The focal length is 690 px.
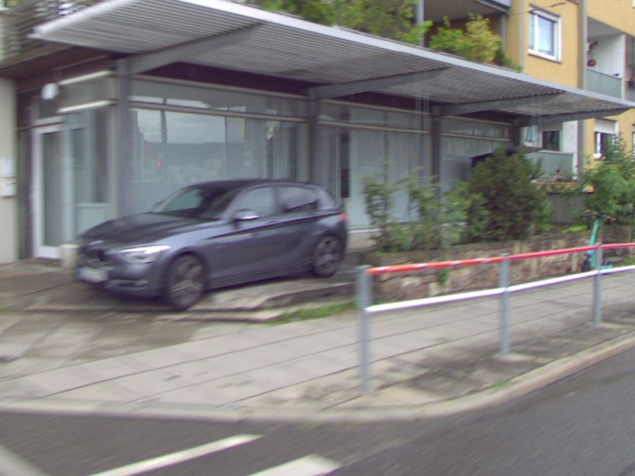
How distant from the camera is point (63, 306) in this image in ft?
26.2

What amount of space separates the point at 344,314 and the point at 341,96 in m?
6.44

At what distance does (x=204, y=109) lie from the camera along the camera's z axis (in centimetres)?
1110

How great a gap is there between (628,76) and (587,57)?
5.17 ft

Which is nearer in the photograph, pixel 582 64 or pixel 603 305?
pixel 603 305

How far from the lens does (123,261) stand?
25.2 ft

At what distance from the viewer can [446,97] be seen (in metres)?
15.8

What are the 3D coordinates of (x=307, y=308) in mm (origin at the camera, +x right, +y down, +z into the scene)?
(-149, 793, 8302)

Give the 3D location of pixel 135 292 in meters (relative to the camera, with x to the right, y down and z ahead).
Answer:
(-2.05, 0.59, 7.63)

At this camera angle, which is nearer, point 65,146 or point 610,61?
point 65,146

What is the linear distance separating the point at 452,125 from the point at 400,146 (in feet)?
7.74

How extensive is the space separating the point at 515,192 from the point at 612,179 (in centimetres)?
451

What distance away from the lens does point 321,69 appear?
11538 millimetres

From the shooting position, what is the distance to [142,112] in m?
10.4

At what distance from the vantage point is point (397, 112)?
1592 cm

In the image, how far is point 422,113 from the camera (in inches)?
658

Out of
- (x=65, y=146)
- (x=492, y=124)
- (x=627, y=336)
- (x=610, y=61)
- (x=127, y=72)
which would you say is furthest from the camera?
(x=610, y=61)

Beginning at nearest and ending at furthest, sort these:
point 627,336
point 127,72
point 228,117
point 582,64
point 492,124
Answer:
point 627,336
point 127,72
point 228,117
point 492,124
point 582,64

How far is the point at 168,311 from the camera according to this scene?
8048mm

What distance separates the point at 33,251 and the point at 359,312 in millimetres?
6437

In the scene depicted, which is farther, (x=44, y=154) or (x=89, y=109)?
(x=44, y=154)

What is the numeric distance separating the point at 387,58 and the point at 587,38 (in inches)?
788

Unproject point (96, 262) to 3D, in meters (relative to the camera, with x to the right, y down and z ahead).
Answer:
(-2.58, 0.28, 7.83)
